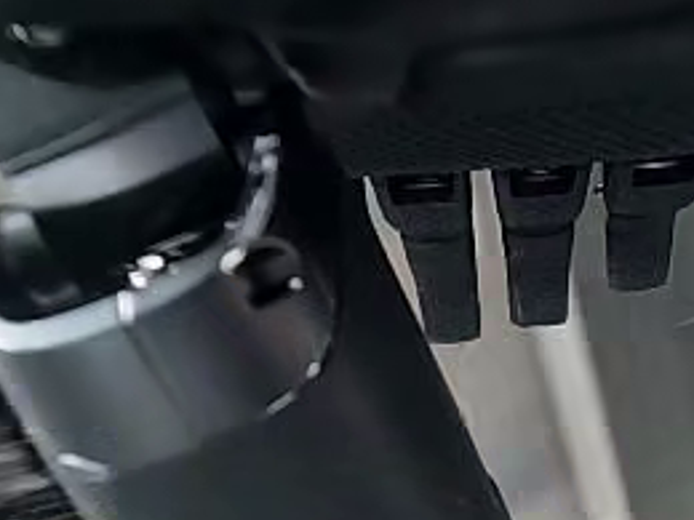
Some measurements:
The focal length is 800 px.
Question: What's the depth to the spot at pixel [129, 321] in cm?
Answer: About 7 cm.

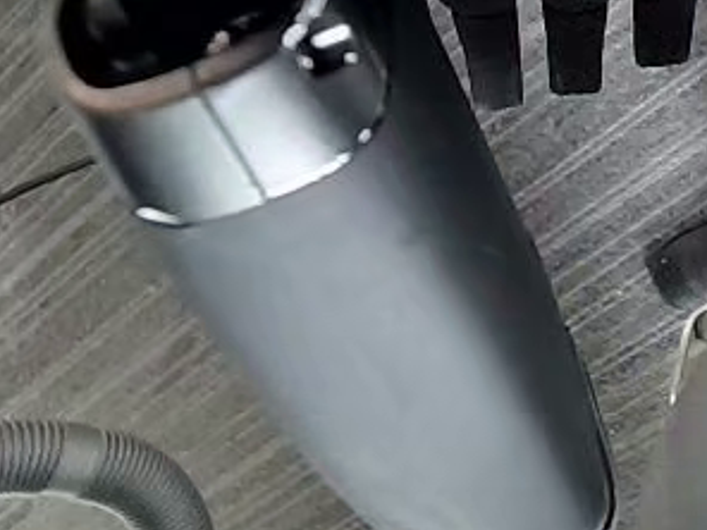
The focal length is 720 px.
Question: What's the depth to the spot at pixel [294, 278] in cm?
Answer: About 7 cm.

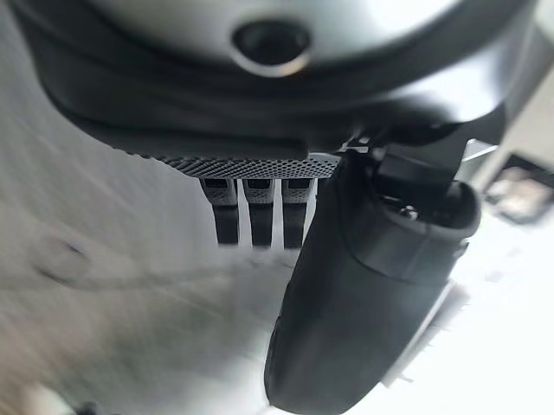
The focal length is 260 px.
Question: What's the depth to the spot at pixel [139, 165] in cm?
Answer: About 61 cm.

